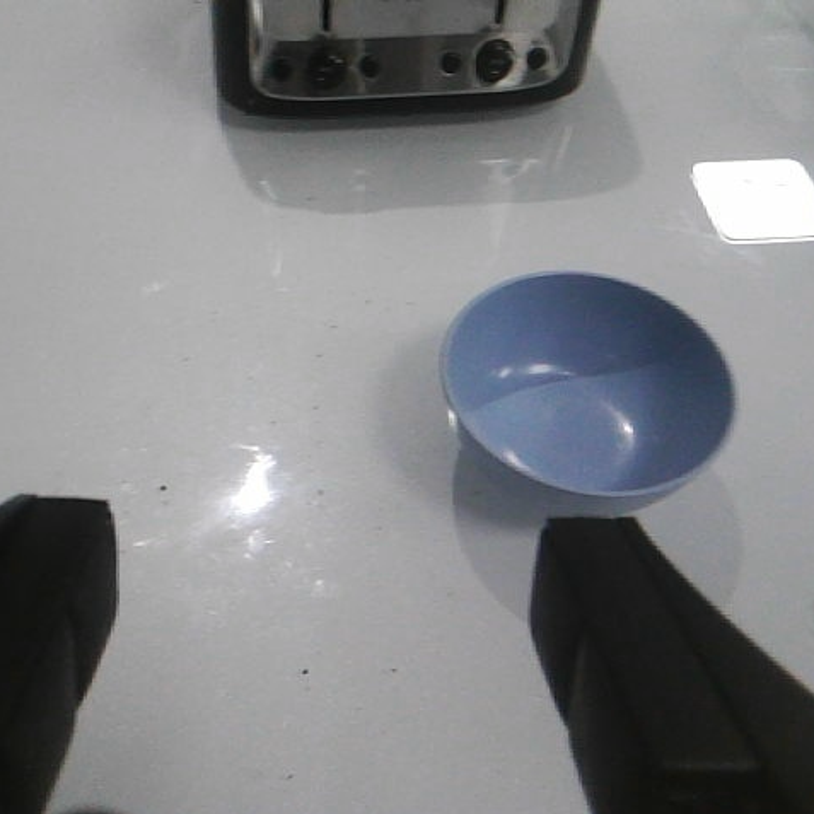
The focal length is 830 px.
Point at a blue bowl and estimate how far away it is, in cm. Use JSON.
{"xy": [582, 379], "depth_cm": 44.5}
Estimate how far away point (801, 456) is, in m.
0.424
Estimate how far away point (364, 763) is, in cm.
33.4
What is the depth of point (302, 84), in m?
0.571
